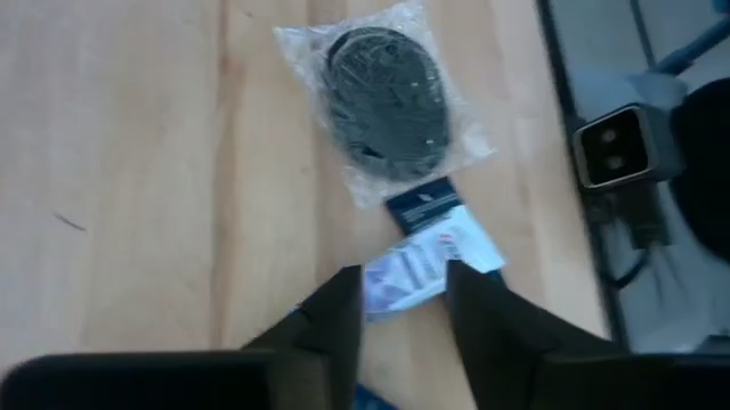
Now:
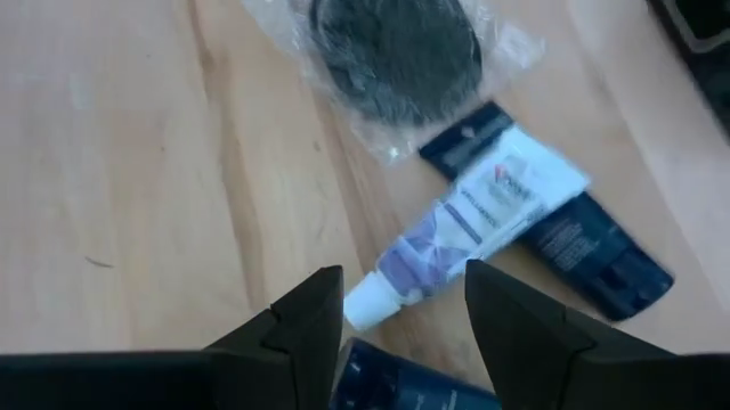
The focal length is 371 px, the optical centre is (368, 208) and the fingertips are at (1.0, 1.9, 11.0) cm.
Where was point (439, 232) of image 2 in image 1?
[392, 273]
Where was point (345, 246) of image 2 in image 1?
[307, 266]
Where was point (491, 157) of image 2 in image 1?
[440, 224]
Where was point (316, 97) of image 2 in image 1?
[314, 130]
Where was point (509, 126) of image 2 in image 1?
[456, 202]
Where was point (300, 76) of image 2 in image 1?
[305, 108]
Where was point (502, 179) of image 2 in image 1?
[446, 243]
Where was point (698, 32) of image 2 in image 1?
[590, 176]
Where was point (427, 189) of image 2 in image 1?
[383, 234]
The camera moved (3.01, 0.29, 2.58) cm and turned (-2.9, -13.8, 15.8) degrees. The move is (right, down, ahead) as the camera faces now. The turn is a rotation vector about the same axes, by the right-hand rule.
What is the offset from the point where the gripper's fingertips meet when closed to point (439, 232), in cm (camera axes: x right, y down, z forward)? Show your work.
In image 1: (392, 273)
Lens distortion: small
Without the rotation = (392, 273) rotated by (2.9, 13.8, -15.8) degrees = (499, 235)
Shift in x = 499 − 439 = 60 px
Pixels from centre = 499 − 368 = 131 px
Depth = (focal length × move right − pixels from centre × move ahead) ÷ shift = (371 × 3.01 − 131 × 2.58) ÷ 60 = (1116.71 − 337.98) ÷ 60 = 778.73 ÷ 60 = 13.0 cm
Right of the camera = (x − centre x) × depth ÷ focal length = (439 − 368) × 13.0 ÷ 371 = 2.5 cm
Down from the camera = (y − centre y) × depth ÷ focal length = (232 − 208) × 13.0 ÷ 371 = 0.8 cm
Offset = (right, down, depth) − fingertips = (2.5, 0.8, 13.0) − (1.0, 1.9, 11.0) = (1.5, -1.1, 2.0) cm
Between the fingers? no
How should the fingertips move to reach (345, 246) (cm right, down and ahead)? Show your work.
In image 1: (307, 266)
Lens distortion: small
Without the rotation = (307, 266) rotated by (2.9, 13.8, -15.8) degrees = (411, 249)
Shift in x = 411 − 345 = 66 px
Pixels from centre = 411 − 368 = 43 px
Depth = (focal length × move right − pixels from centre × move ahead) ÷ shift = (371 × 3.01 − 43 × 2.58) ÷ 66 = (1116.71 − 110.94) ÷ 66 = 1005.77 ÷ 66 = 15.2 cm
Right of the camera = (x − centre x) × depth ÷ focal length = (345 − 368) × 15.2 ÷ 371 = -0.9 cm
Down from the camera = (y − centre y) × depth ÷ focal length = (246 − 208) × 15.2 ÷ 371 = 1.6 cm
Offset = (right, down, depth) − fingertips = (-0.9, 1.6, 15.2) − (1.0, 1.9, 11.0) = (-1.9, -0.3, 4.2) cm
Between the fingers? no
